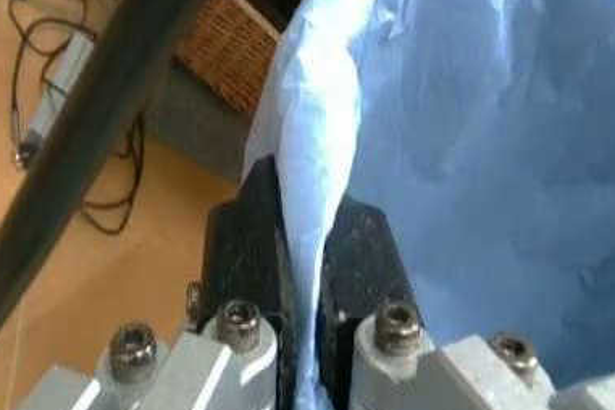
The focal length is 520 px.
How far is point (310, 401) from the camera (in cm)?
9.4
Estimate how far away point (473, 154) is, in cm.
19.5
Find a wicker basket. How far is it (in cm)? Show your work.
Pixel: (228, 44)
Endpoints: (205, 81), (261, 16)
Size in pixels = sqrt((261 - 205)^2 + (81 - 16)^2) = 86 px
Physical size: about 17.5 cm
Depth = focal length * physical size / size in pixels = 520 * 17.5 / 86 = 105.8 cm
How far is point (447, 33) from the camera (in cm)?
16.4
